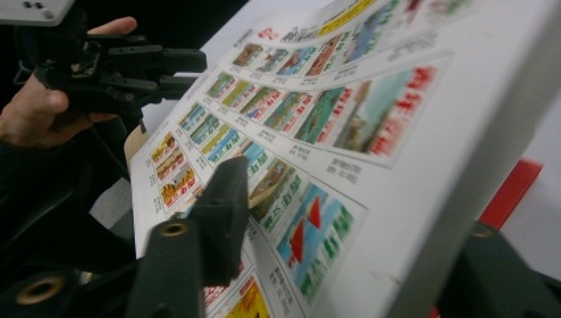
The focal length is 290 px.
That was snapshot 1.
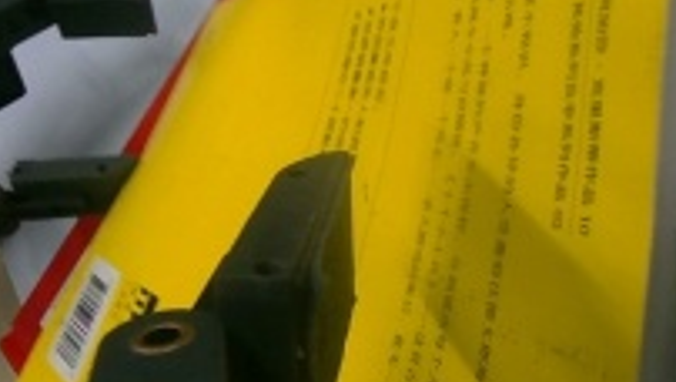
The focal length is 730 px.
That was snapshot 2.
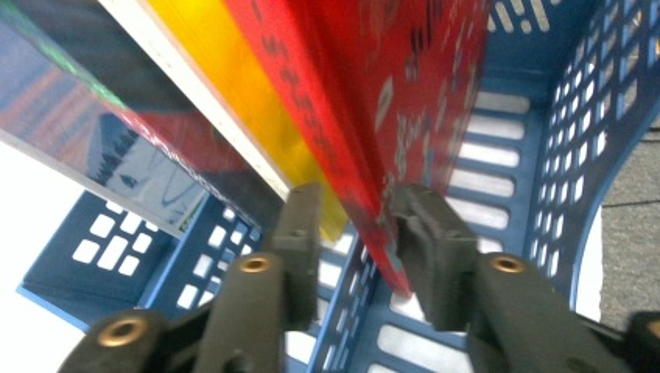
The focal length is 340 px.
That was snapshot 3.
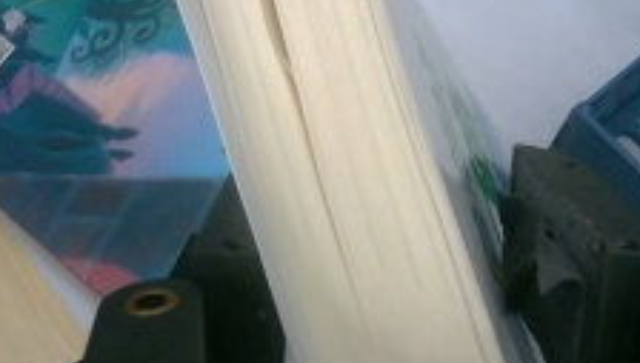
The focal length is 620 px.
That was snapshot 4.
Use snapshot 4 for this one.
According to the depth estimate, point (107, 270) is 30.6 cm from the camera.
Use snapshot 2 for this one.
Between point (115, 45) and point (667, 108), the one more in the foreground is point (667, 108).
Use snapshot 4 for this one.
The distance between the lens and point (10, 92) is 34.3 cm.
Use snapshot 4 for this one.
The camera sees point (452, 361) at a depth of 7.2 cm.
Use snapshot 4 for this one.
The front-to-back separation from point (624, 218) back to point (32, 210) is 24.3 cm.
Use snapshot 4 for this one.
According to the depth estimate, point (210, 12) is 7.6 cm from the camera.
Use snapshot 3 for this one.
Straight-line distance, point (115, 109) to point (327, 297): 16.4 cm.
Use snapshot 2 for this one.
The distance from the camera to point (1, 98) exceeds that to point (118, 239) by 7.9 cm.
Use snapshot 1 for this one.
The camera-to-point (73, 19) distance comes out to 23.4 cm.
